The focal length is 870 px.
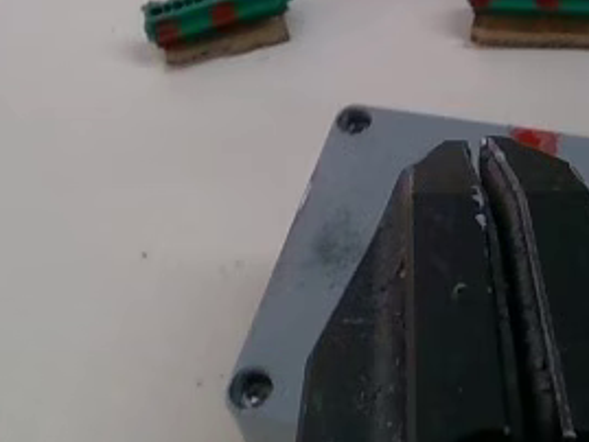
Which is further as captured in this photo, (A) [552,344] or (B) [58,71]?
(B) [58,71]

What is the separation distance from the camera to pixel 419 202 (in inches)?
2.94

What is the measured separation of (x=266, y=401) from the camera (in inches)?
6.05

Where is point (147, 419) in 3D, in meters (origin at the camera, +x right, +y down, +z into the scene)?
(-0.034, 0.046, 0.217)

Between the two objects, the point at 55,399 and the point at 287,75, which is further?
the point at 287,75

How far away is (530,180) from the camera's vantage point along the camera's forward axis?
0.075 meters

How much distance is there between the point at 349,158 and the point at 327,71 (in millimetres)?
97

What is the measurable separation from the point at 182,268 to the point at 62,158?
0.195 ft

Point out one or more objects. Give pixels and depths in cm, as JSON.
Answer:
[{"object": "flat grey lid", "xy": [333, 237], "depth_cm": 16.9}]

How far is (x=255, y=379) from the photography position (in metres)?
0.159

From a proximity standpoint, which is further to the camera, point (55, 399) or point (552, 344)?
point (55, 399)

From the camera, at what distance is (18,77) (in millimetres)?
292

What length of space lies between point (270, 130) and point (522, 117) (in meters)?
0.075

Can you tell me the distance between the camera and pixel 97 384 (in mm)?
225

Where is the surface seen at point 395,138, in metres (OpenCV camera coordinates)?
(0.021, -0.017, 0.180)

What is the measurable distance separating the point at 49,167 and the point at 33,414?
0.077 meters

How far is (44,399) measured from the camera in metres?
0.226

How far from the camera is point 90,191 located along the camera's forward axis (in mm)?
260
